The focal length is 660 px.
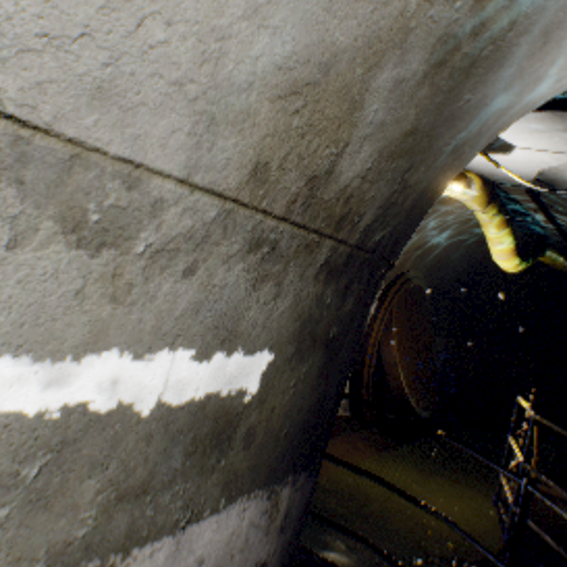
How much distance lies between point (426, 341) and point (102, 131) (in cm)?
1302

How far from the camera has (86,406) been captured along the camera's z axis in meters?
1.42

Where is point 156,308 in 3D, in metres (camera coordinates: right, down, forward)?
(-0.28, 0.05, 1.49)

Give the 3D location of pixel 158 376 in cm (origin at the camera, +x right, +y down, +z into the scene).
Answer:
(-29, 21, 160)

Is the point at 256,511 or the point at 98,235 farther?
the point at 256,511

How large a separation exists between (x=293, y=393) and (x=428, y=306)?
12.0 metres

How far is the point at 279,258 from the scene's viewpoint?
1881 mm

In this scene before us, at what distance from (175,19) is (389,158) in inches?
44.6

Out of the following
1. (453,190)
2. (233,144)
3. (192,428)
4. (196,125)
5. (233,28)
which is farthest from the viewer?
(453,190)

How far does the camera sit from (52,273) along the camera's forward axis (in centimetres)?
121

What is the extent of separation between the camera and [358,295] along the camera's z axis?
2.59 metres

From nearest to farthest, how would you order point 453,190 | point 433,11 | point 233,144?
point 233,144
point 433,11
point 453,190

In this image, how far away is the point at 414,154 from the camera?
225cm

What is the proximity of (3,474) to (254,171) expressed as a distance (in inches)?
32.0

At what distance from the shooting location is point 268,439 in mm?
2284

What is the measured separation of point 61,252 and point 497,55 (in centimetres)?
158

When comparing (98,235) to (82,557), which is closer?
(98,235)

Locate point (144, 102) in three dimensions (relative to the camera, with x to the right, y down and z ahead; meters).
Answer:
(-0.25, -0.33, 1.19)

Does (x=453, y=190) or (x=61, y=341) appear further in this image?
(x=453, y=190)

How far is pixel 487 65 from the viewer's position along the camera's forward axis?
2127mm

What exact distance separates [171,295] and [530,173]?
658cm

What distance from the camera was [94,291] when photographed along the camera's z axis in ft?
4.31

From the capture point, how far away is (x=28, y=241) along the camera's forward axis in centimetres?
114
